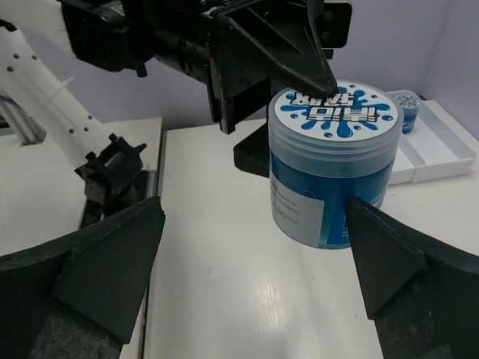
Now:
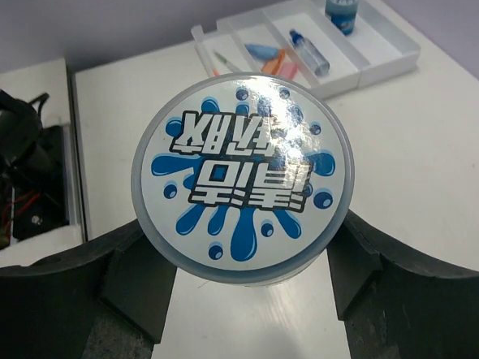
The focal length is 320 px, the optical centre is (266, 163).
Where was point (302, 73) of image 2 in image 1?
hidden
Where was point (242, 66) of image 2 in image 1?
hidden
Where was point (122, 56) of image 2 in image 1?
[206, 122]
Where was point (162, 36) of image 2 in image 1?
hidden
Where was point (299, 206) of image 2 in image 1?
moved
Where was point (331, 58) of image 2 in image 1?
hidden
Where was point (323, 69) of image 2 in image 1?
hidden
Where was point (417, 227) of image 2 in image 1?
hidden
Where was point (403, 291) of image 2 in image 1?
on the gripper
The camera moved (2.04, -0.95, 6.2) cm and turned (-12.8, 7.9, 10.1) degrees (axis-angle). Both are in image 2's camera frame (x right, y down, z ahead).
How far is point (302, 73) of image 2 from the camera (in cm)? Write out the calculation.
In image 1: hidden, so can't triangulate
Depth ≈ 59.5 cm
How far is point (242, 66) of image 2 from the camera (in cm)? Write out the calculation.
In image 1: hidden, so can't triangulate
Depth ≈ 61.4 cm
